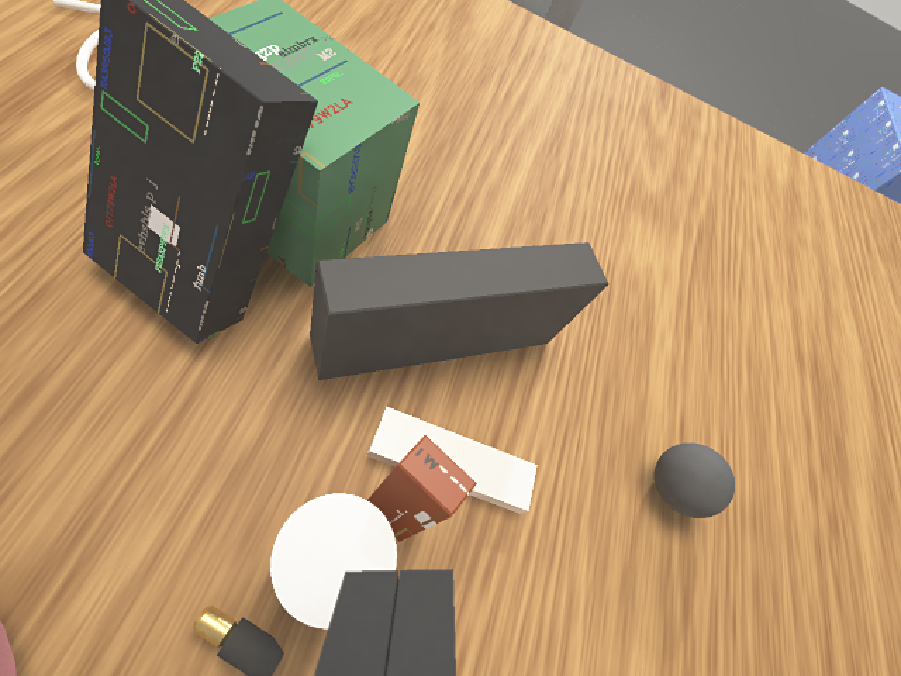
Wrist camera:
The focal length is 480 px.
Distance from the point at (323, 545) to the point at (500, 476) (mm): 115 mm
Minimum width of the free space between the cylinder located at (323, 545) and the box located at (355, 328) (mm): 69 mm
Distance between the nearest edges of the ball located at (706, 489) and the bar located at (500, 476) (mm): 70 mm
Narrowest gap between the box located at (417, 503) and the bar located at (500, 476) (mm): 10 mm
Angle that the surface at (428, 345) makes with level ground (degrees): 90 degrees
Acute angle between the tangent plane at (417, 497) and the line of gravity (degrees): 0 degrees
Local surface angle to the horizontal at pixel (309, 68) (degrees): 0 degrees
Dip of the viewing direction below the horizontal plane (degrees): 58 degrees
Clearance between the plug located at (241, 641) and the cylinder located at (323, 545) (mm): 10 mm
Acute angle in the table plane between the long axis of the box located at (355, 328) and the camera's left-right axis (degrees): 17 degrees
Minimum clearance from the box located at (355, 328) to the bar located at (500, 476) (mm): 23 mm
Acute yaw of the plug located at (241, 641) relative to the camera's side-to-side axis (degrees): 29 degrees
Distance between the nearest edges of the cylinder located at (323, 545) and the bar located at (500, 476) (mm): 34 mm
